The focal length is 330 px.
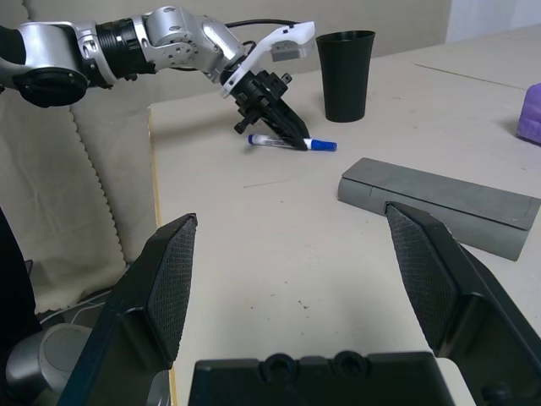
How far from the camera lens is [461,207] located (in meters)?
0.263

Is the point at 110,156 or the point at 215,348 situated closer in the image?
the point at 215,348

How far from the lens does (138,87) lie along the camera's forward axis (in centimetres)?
106.9

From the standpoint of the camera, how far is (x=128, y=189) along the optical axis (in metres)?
1.217

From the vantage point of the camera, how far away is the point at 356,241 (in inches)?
10.90

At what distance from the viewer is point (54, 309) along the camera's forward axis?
1242mm

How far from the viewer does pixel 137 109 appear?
3.610 feet

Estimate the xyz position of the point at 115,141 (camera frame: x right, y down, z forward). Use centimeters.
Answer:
(-51.2, -20.8, 112.6)

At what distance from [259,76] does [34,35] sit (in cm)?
24.2

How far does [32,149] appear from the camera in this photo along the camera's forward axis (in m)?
1.030

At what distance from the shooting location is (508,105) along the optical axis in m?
0.495

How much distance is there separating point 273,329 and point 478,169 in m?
0.283

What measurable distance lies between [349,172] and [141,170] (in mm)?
1028

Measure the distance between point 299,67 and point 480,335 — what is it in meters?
1.164

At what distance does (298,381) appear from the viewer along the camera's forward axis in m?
0.060

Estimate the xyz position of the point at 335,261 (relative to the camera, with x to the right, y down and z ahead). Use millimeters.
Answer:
(54, 46, 260)

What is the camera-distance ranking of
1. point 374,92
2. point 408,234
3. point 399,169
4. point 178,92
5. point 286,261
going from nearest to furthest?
point 408,234
point 286,261
point 399,169
point 374,92
point 178,92

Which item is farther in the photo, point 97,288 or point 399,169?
point 97,288

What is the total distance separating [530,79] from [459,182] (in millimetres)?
475

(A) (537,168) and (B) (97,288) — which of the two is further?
(B) (97,288)

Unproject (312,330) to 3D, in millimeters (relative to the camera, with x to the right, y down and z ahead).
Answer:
(30, 81, 211)

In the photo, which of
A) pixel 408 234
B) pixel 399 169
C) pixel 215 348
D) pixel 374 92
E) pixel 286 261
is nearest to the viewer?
pixel 408 234

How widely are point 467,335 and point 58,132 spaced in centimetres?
121.1
